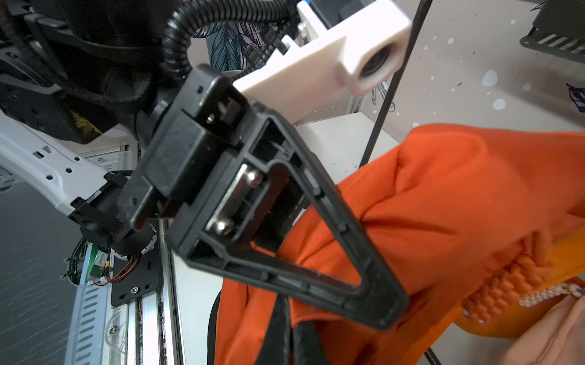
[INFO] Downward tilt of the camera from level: 47°
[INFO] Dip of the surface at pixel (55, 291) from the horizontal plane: 0°
